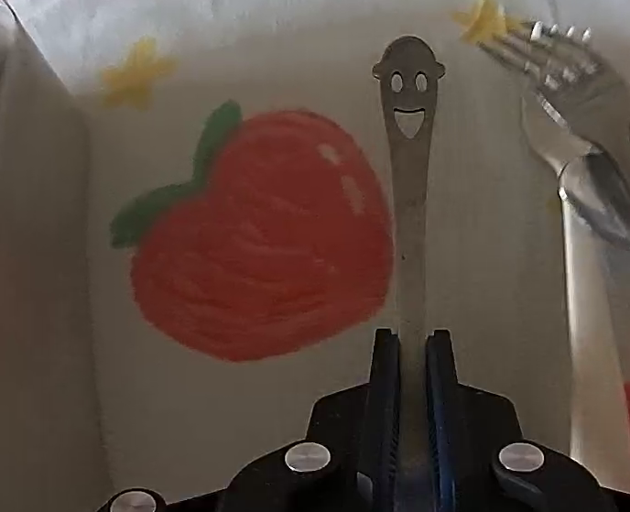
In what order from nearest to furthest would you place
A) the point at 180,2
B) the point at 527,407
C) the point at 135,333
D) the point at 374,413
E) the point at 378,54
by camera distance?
the point at 374,413 → the point at 527,407 → the point at 135,333 → the point at 378,54 → the point at 180,2

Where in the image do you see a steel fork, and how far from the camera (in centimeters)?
[606, 144], 13.5 centimeters

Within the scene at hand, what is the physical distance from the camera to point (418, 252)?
0.150 meters

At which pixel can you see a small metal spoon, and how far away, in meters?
[601,210], 0.137 meters

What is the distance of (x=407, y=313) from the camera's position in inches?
5.61

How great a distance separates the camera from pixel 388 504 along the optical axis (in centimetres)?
7.7

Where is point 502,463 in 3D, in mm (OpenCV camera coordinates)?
(27, 32, 77)

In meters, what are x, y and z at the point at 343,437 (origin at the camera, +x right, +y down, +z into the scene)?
(0.004, 0.030, 0.090)

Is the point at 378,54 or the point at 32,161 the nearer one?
the point at 32,161

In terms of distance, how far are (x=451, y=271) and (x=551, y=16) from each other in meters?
0.106

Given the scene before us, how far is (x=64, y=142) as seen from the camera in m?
0.159

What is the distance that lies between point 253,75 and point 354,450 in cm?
13.4

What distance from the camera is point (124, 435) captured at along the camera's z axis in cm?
14.5

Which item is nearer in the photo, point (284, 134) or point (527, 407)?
point (527, 407)

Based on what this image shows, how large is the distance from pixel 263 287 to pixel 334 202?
32 millimetres

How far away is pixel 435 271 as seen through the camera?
0.150 m

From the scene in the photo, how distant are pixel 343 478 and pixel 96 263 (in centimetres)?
11.3

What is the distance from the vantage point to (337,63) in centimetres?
17.9

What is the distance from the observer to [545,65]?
15.4cm
